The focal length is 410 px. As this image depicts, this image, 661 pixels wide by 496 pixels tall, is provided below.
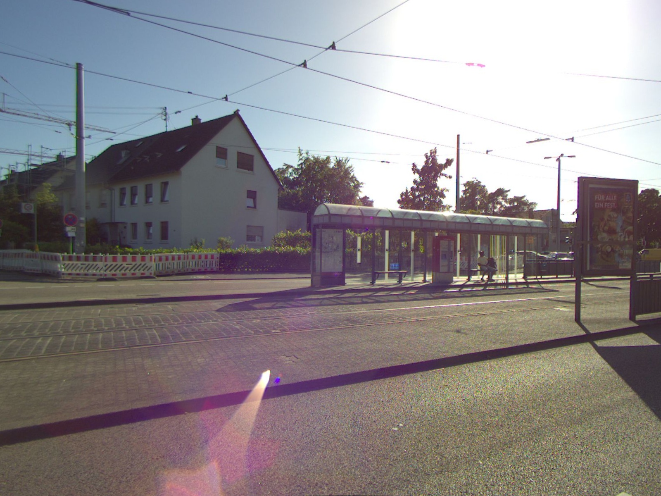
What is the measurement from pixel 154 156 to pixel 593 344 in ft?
106

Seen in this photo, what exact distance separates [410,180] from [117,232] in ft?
82.8

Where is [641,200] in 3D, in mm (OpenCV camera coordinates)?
(60865, -8943, 76918)

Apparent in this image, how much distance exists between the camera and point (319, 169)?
5604 centimetres

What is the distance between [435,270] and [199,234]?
18639mm

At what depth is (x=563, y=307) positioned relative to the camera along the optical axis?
9544mm

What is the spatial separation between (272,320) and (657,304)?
884 cm

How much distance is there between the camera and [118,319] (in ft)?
26.6

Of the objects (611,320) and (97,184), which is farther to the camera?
(97,184)

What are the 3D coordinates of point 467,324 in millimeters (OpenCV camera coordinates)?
(2566, 1362, 7454)

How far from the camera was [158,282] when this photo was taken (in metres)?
16.1

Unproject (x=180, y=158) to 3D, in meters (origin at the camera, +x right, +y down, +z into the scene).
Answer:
(-10.21, -5.85, 28.41)

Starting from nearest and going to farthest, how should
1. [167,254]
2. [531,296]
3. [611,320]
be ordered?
1. [611,320]
2. [531,296]
3. [167,254]

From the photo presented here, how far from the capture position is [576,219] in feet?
26.8

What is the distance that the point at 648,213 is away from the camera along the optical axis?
251 ft

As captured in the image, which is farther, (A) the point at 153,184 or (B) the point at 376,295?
(A) the point at 153,184

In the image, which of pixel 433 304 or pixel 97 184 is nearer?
pixel 433 304

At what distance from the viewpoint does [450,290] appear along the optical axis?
14102mm

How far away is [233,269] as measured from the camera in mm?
23812

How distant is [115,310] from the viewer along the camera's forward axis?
9.43 meters

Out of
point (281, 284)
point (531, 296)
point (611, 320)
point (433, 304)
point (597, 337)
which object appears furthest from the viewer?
point (281, 284)

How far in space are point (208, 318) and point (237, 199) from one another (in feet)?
82.1

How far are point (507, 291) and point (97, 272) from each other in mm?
16889
